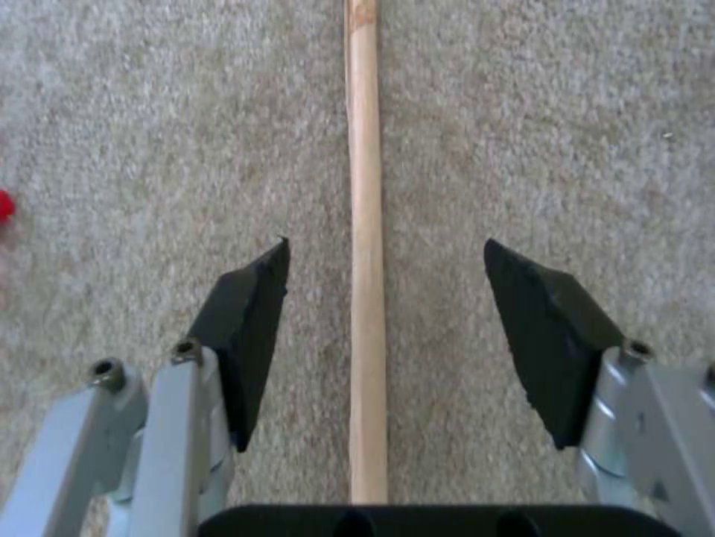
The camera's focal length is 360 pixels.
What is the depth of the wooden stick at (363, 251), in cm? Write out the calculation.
True size ≈ 1.2 cm
Opposite edges: (352, 251), (382, 251)
Apparent size = 382 - 352 = 30 px
Depth = focal length · true size / apparent size = 360 · 1.2 / 30 = 14.4 cm
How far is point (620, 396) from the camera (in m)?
0.074
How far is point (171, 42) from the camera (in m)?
0.179
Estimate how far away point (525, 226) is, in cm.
14.6
